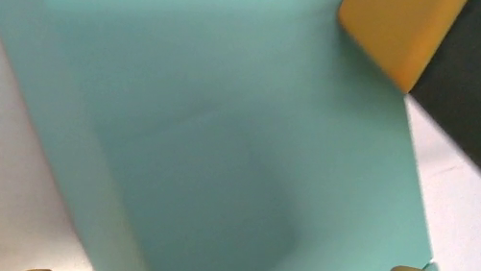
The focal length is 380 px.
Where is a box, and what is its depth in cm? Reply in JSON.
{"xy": [226, 143], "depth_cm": 9.0}
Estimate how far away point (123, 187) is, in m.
0.08
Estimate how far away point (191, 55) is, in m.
0.09
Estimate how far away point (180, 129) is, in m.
0.09
